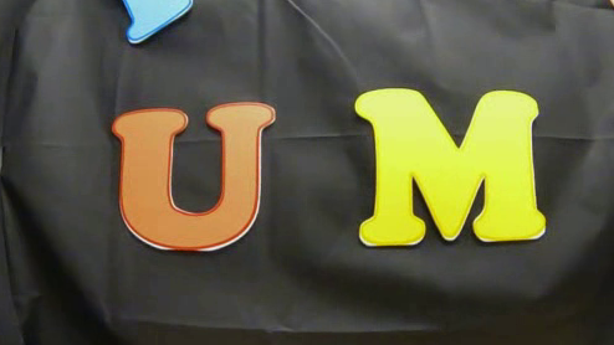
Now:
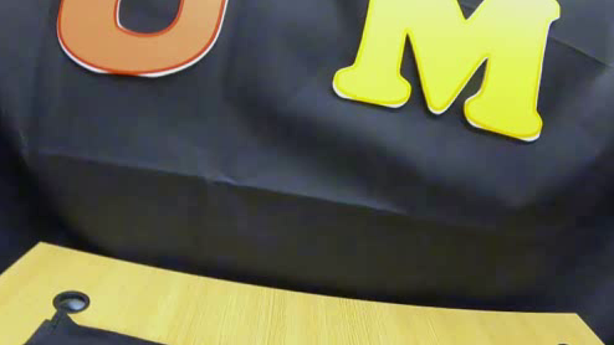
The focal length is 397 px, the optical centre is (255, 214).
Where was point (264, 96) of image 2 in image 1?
[307, 253]
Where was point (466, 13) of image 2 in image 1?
[458, 141]
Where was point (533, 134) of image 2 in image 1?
[539, 231]
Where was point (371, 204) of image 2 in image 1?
[413, 326]
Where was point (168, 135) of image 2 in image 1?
[231, 296]
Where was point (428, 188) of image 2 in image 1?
[458, 302]
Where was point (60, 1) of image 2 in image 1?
[119, 185]
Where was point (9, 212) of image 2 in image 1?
out of view
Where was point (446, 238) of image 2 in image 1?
[485, 340]
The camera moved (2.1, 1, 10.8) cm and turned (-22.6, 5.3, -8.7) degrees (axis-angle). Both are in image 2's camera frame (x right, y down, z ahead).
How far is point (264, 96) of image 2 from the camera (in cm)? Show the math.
In image 1: (307, 253)
Lens distortion: too large to triangulate
Depth ≈ 53.1 cm
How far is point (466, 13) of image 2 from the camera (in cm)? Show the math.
In image 1: (458, 141)
Lens distortion: too large to triangulate
Depth ≈ 44.2 cm
